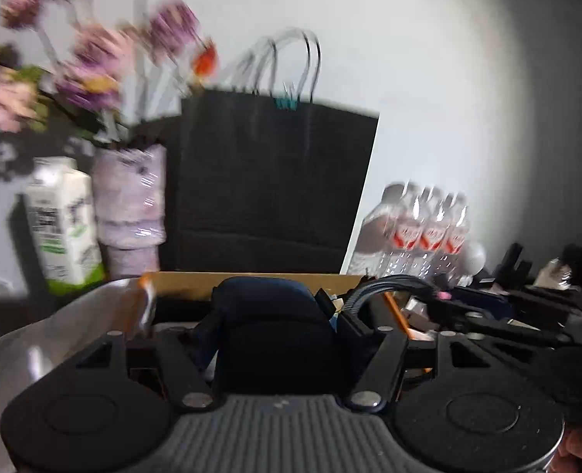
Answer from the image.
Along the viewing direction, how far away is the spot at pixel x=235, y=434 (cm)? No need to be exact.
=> Approx. 5cm.
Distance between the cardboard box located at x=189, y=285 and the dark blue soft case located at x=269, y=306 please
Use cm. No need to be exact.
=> Approx. 26cm.
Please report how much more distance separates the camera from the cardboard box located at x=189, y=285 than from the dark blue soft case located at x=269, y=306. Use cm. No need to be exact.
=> Approx. 22cm.
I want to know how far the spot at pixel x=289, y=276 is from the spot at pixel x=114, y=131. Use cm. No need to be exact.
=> Approx. 31cm.
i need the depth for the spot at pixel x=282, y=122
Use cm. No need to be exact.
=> Approx. 35cm.
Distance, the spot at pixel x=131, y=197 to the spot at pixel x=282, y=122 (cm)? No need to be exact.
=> Approx. 22cm.
